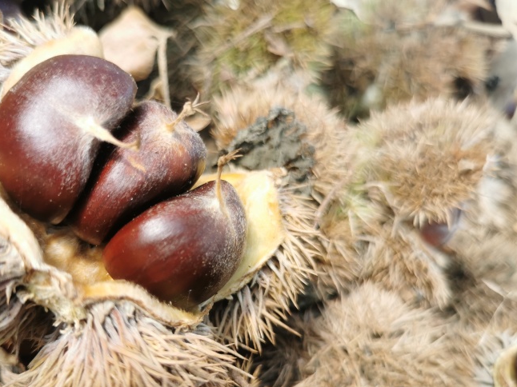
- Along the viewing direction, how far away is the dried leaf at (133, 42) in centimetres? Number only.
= 16.6
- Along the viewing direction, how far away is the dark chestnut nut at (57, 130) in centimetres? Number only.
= 12.3
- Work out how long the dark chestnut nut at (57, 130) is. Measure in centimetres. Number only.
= 2.8
